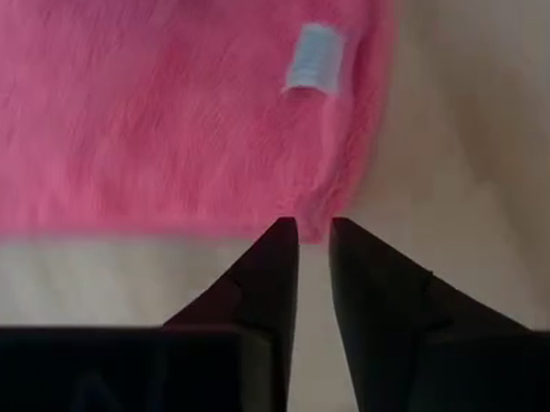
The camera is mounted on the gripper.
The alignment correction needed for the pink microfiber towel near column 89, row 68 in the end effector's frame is 9.7 centimetres left and 2.6 centimetres up.
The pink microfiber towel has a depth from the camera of 20.7 centimetres.
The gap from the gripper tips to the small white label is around 7.4 centimetres.
